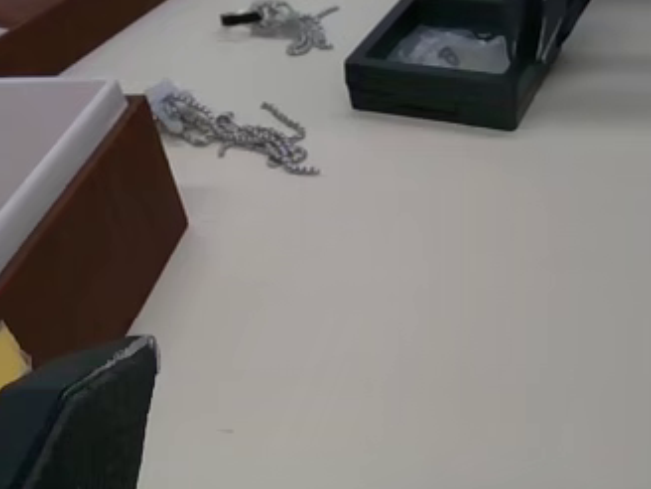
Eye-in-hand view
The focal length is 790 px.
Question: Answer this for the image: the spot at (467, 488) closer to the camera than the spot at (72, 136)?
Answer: Yes.

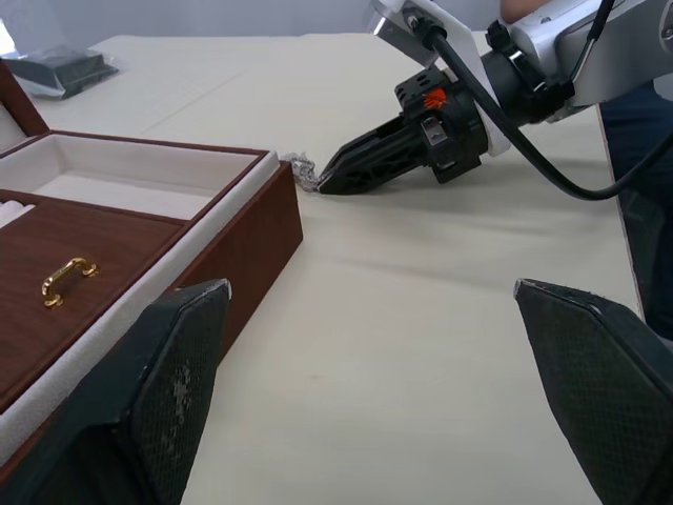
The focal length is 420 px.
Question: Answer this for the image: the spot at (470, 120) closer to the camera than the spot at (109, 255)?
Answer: No.

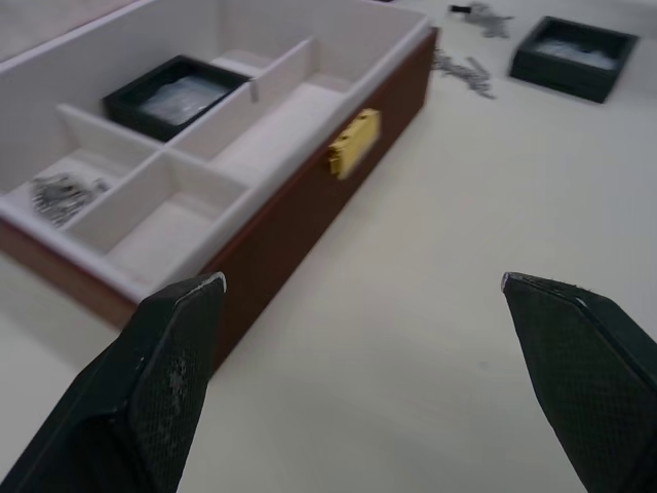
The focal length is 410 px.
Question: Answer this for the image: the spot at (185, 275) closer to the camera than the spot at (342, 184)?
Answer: Yes.

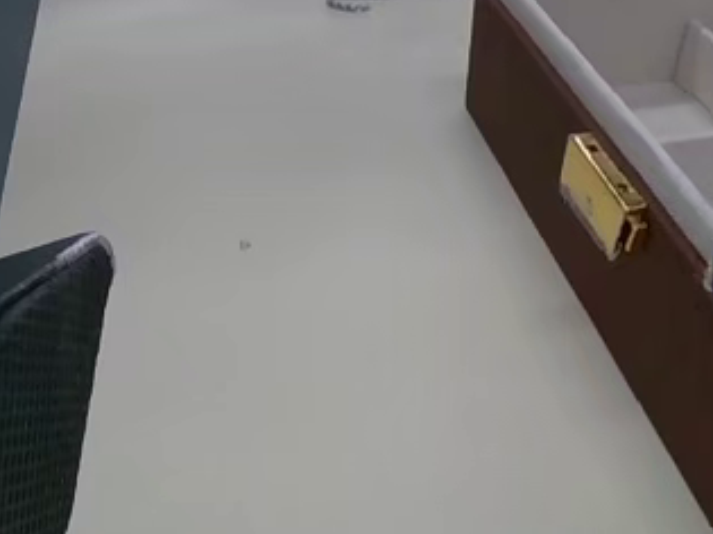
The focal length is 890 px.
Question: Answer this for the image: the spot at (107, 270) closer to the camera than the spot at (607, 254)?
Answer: Yes.

